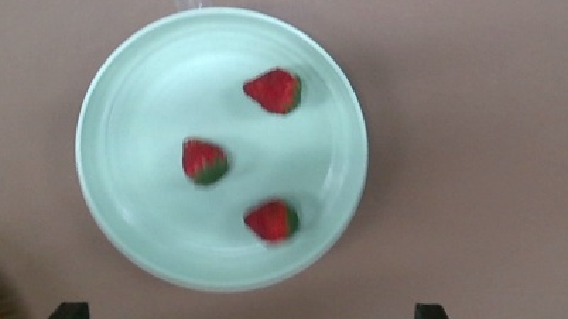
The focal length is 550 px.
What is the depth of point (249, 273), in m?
0.39
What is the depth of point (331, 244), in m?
0.42
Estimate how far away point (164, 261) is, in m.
0.39
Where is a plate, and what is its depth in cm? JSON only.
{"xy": [168, 85], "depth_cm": 38.4}
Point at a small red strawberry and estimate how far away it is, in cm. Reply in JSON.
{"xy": [276, 89], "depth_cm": 36.3}
